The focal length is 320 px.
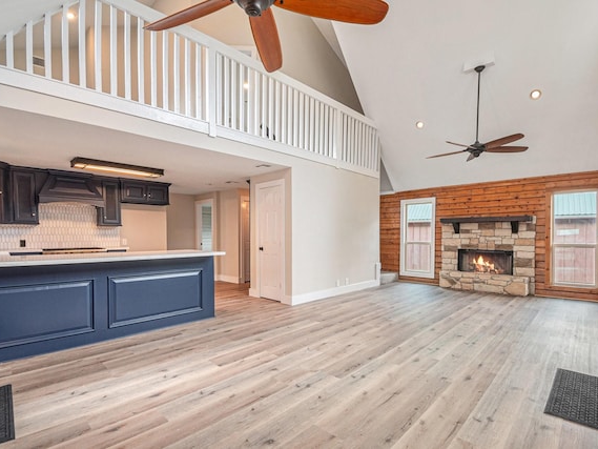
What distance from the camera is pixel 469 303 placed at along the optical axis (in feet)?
18.7

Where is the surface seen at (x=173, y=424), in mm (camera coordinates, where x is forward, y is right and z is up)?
(1995, -792, -1262)

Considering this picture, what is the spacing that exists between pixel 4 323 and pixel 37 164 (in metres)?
3.05

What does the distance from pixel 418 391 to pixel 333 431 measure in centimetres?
88

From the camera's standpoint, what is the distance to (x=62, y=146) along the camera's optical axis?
393cm

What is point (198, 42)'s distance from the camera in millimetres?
3996

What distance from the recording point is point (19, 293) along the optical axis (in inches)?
120

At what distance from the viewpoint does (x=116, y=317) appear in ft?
11.9

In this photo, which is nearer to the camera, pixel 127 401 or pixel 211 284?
pixel 127 401

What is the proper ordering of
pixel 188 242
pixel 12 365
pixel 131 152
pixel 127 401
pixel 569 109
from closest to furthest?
pixel 127 401
pixel 12 365
pixel 131 152
pixel 569 109
pixel 188 242

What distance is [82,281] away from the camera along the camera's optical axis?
3.39 metres

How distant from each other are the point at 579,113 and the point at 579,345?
3.93m

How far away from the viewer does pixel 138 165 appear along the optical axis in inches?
201

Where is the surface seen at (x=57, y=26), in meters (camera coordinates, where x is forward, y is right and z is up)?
(5.45, -4.21, 3.44)

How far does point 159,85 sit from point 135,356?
5.13m

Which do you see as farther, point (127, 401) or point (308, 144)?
point (308, 144)

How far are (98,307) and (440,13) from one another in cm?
625

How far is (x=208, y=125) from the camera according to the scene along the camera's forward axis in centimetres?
408

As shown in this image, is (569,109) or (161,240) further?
(161,240)

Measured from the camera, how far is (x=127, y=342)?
3.50 m

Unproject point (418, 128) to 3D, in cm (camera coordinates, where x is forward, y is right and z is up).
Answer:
(668, 249, 200)

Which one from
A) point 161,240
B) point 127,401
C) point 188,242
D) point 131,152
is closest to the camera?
point 127,401

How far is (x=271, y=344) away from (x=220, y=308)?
189cm
